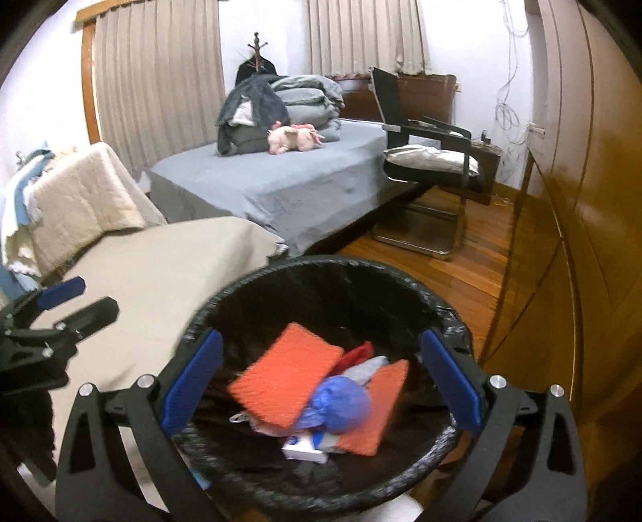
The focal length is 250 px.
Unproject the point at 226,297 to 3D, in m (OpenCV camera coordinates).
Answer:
(-0.132, 0.047, 0.318)

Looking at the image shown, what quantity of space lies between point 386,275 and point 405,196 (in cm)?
142.1

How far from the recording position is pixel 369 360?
1.111 feet

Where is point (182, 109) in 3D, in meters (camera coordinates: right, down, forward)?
(-1.475, -1.631, 1.908)

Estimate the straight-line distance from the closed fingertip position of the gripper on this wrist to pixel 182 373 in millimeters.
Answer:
77

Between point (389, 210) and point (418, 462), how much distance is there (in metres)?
1.534

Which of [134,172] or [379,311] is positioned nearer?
[379,311]

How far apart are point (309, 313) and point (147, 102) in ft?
8.798

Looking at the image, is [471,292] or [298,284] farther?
[471,292]

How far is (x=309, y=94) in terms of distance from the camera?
1237 millimetres

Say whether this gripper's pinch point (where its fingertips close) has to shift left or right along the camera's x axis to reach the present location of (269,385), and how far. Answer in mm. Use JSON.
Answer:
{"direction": "left", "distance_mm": 67}

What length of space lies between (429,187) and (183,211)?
1.835m

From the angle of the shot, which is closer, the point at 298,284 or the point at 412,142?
the point at 298,284

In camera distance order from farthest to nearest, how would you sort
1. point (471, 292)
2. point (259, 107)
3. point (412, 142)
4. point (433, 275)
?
1. point (412, 142)
2. point (259, 107)
3. point (433, 275)
4. point (471, 292)

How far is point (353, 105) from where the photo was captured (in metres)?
2.258

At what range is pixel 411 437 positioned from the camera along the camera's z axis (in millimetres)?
186

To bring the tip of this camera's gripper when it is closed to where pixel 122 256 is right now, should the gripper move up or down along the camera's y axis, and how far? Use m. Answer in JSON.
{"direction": "up", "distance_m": 0.053}

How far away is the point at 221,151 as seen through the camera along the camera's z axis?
4.721ft

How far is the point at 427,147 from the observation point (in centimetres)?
111.4

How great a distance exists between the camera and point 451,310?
10.43 inches

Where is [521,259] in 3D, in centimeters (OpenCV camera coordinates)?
(75.4, -1.4, 71.1)

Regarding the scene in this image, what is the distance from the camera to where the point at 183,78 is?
171.5 centimetres

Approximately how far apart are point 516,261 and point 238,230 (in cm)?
105.4

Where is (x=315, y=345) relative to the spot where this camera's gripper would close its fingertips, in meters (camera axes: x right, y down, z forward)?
(-0.010, 0.075, 0.195)

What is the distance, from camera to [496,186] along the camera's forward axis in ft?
5.680

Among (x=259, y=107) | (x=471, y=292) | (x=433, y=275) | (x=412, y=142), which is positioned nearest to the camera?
(x=471, y=292)

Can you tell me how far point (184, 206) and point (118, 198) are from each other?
676 millimetres
